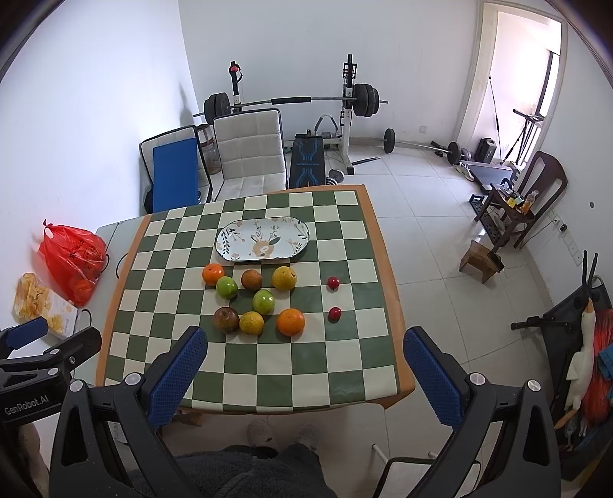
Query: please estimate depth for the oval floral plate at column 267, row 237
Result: 71.1 centimetres.
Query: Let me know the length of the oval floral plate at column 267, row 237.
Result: 28.3 centimetres.
